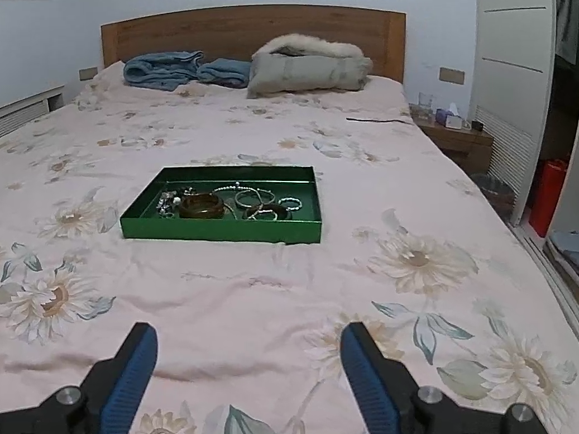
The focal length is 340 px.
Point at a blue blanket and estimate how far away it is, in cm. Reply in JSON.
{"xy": [162, 72], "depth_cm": 156.7}
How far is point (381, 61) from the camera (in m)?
1.61
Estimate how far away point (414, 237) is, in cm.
46.7
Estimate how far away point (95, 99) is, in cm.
156.7
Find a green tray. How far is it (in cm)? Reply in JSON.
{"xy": [140, 220], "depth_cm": 48.7}
